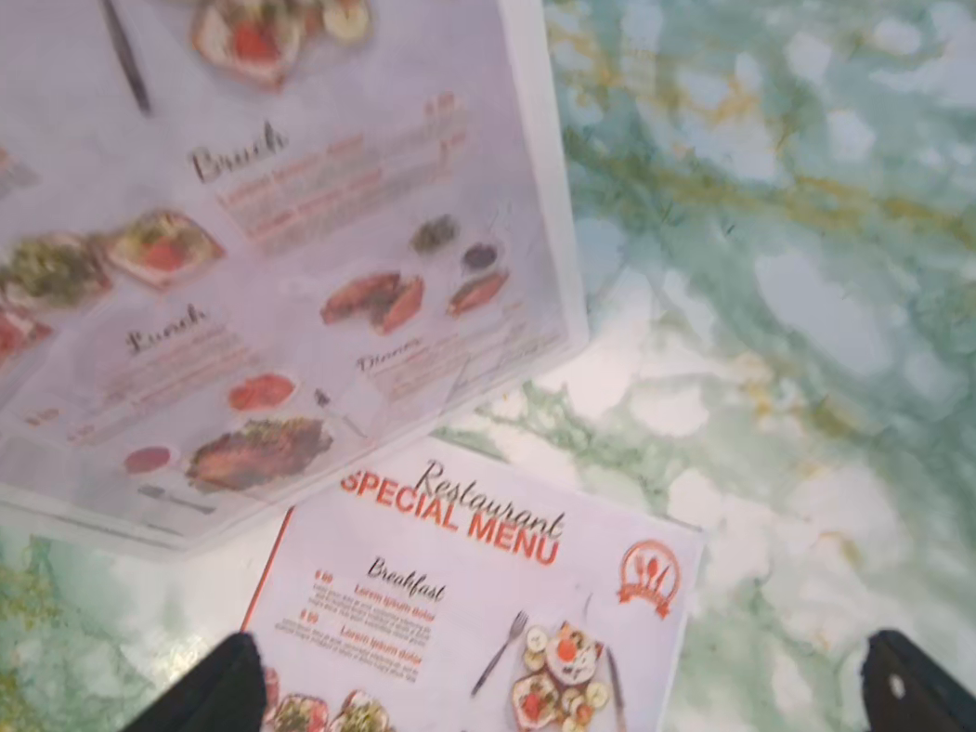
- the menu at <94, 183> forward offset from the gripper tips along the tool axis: 2.9 inches.
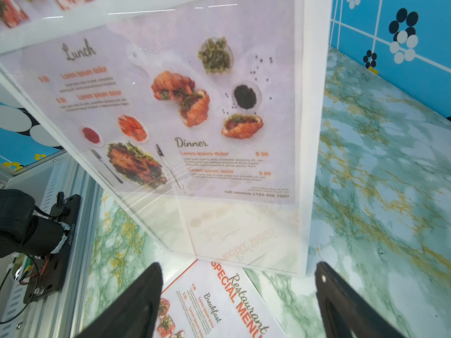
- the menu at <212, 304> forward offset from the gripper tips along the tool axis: 3.8 inches.
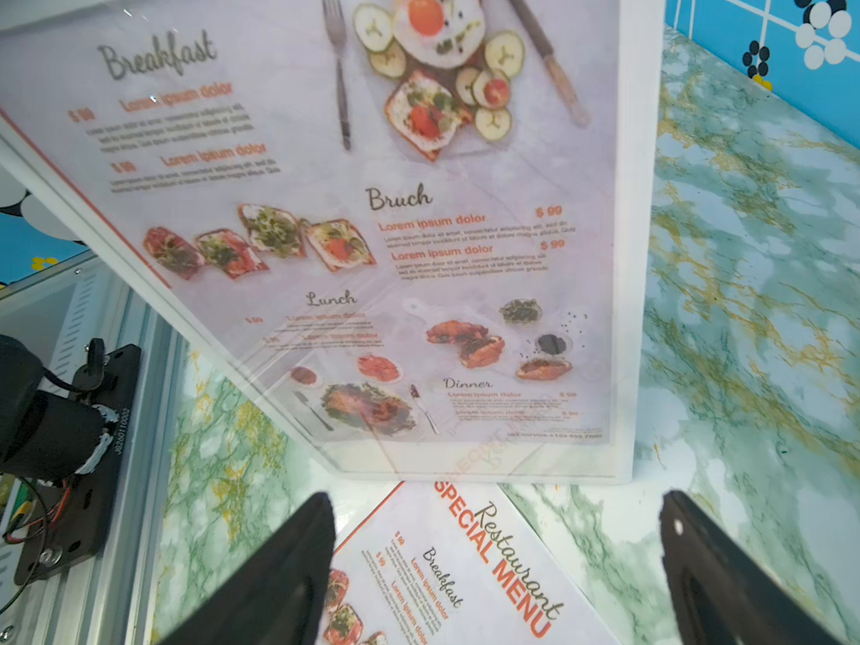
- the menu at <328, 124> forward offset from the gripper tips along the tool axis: 2.7 inches.
